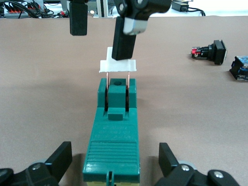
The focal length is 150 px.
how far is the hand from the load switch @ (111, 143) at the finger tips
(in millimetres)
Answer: 43 mm.
